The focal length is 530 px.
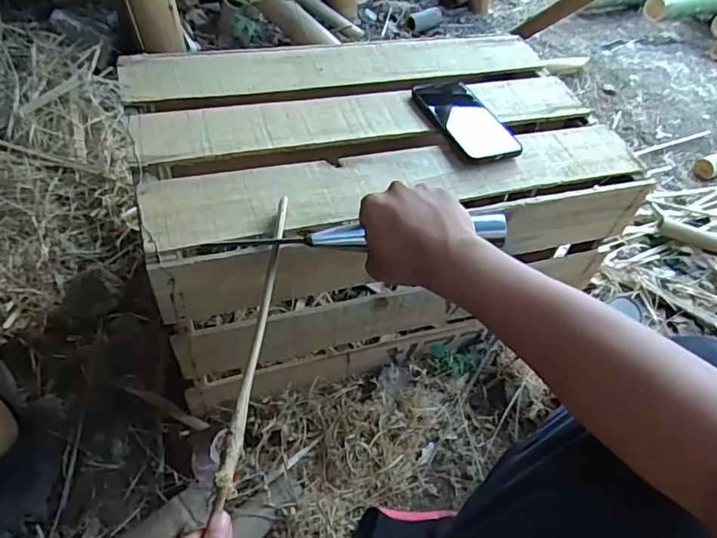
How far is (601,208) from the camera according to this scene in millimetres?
647

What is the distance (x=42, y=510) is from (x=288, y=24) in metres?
1.117

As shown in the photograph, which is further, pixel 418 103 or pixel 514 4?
pixel 514 4

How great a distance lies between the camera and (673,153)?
133.8 cm

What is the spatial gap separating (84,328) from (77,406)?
12.5 cm

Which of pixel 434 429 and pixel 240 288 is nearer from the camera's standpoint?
pixel 240 288

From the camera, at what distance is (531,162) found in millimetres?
627

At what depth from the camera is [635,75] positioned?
5.227ft

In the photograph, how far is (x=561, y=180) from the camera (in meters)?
0.611

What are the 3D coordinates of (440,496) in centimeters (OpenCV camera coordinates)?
(11.1, 30.8, 71.3)

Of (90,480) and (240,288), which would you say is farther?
(90,480)

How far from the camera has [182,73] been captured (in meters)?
0.676

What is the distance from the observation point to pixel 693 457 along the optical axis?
28.9 centimetres

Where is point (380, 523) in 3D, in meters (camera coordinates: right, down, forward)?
(0.027, 0.312, 0.647)

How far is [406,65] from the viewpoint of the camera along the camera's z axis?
74.9 centimetres

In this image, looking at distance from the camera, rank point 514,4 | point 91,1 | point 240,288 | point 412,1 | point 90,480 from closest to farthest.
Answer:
point 240,288 < point 90,480 < point 91,1 < point 412,1 < point 514,4

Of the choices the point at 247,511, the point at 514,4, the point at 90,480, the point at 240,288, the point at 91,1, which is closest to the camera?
the point at 240,288

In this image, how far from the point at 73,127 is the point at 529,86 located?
858 millimetres

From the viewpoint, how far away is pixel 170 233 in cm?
51.0

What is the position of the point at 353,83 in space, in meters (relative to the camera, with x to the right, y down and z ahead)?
(-0.006, -0.250, 0.713)

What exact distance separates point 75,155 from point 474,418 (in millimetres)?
870

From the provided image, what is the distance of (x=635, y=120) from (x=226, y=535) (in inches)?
58.53

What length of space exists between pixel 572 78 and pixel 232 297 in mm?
1337
